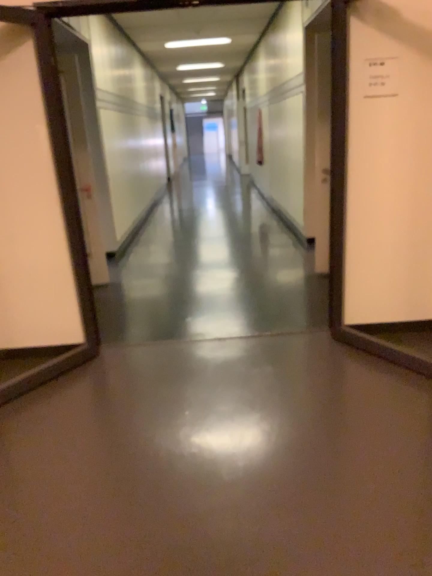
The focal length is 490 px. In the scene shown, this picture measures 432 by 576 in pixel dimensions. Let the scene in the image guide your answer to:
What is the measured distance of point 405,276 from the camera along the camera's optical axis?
330cm

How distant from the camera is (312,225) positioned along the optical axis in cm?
467

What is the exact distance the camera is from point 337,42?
9.22ft

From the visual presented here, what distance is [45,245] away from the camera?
3188mm

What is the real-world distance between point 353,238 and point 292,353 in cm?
86

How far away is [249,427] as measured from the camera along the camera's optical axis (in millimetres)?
2471

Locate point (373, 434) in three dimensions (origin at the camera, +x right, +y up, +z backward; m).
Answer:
(0.77, -0.74, -2.34)

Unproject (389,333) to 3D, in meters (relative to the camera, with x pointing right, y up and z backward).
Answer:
(1.19, -0.35, -3.31)

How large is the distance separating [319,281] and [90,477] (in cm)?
295

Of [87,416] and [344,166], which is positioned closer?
[87,416]

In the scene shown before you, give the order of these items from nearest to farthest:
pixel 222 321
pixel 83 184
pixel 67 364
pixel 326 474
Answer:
pixel 326 474 < pixel 67 364 < pixel 222 321 < pixel 83 184

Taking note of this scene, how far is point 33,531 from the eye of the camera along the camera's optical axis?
6.25ft

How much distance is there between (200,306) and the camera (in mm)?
4160

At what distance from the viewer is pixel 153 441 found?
2412mm

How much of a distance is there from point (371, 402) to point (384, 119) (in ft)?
5.60

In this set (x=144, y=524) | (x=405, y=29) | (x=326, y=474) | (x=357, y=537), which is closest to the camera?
(x=357, y=537)

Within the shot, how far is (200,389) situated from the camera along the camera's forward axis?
2.88m

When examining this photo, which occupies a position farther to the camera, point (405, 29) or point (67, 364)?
point (67, 364)

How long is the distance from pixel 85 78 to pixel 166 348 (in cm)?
276

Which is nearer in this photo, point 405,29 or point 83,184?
point 405,29

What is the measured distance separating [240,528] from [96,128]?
13.7 feet

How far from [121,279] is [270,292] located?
1.59 m

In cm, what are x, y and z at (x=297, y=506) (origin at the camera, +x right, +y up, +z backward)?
(33, -90, -194)
